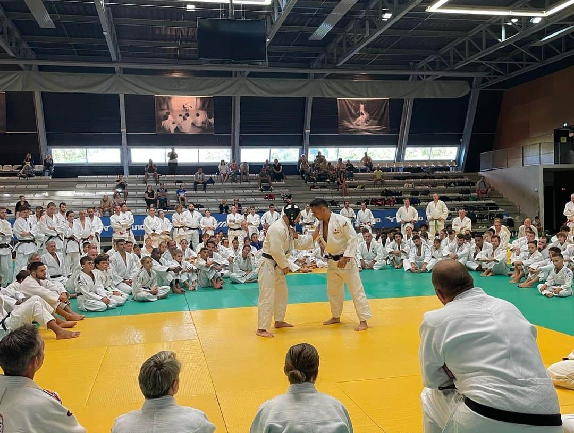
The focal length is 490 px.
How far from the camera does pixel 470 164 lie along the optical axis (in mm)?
23875

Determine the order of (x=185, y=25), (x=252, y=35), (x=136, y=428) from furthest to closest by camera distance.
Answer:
(x=185, y=25) → (x=252, y=35) → (x=136, y=428)

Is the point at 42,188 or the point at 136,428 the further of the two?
the point at 42,188

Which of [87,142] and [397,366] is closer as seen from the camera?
[397,366]

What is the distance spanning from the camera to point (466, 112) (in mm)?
23109

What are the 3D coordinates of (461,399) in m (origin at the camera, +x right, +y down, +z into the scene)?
(0.83, 0.87, 2.33)

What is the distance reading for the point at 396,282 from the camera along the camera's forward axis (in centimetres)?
991

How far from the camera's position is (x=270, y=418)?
2.22 m

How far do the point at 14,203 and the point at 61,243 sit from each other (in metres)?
6.96

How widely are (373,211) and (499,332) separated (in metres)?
15.3

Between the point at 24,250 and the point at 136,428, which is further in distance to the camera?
the point at 24,250

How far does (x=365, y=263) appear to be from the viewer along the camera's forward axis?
12203mm

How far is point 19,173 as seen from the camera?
1889cm

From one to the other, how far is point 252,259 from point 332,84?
9529mm

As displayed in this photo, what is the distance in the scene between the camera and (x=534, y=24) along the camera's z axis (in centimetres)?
1487

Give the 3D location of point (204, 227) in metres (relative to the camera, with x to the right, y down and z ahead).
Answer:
(-2.42, 0.33, 14.32)

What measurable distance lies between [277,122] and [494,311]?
19794mm

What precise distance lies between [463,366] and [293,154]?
66.6 feet

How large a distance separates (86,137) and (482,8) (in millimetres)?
15528

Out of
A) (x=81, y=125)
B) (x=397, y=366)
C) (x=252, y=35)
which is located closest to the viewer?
(x=397, y=366)

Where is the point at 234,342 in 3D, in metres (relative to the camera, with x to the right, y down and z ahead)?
(-0.60, 1.45, 5.61)

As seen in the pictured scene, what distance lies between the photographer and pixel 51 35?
56.1 ft

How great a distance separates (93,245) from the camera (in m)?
9.30
